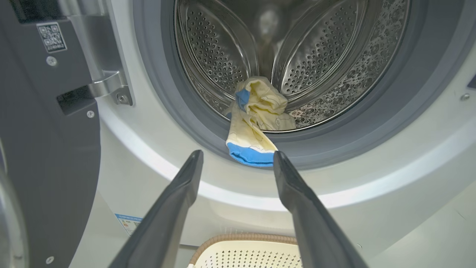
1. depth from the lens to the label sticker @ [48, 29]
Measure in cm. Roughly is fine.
The estimated depth of the label sticker @ [48, 29] from the camera is 13 centimeters.
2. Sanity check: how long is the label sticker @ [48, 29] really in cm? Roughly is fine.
Measured along its longest side, the label sticker @ [48, 29] is about 2 centimeters.
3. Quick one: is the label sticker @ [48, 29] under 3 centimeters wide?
Yes
